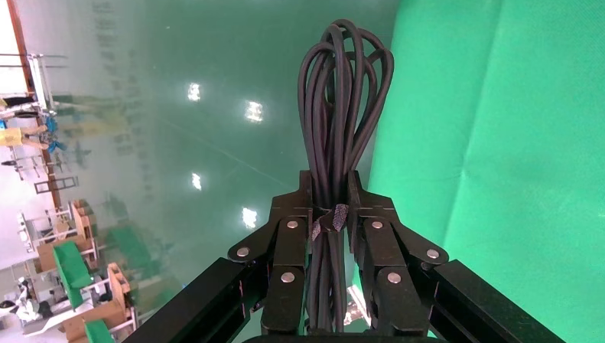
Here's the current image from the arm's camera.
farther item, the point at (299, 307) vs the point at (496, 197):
The point at (496, 197).
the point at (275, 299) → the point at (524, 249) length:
34.8 cm.
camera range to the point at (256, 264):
10.8 cm.
